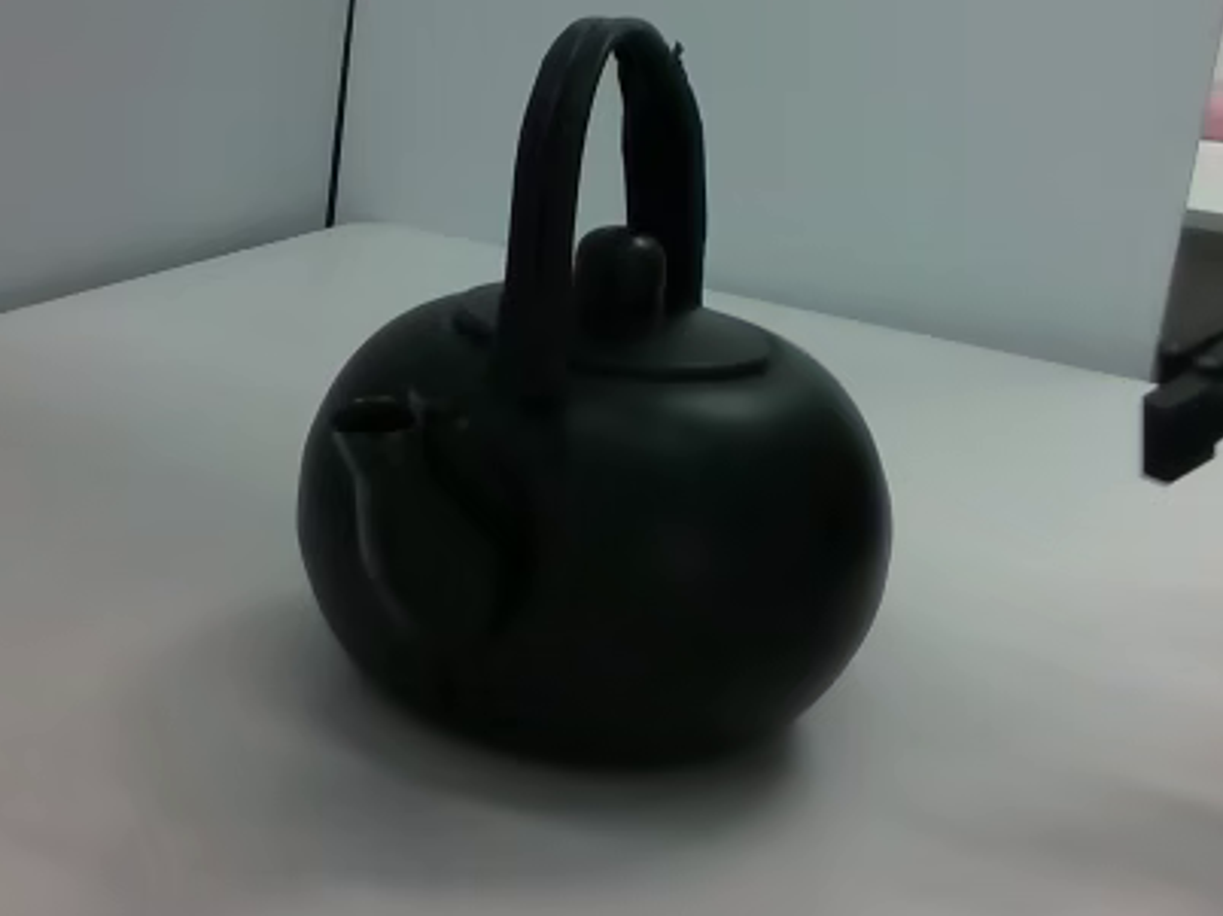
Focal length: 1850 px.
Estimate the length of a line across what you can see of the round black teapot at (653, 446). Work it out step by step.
Physical size ≈ 11.5 cm
Edge pixels: (434, 304), (880, 594)
Size in the image = sqrt((880 - 434)^2 + (594 - 304)^2) = 532 px
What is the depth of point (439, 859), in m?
0.35
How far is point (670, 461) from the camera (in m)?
0.37
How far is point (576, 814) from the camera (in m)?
0.38
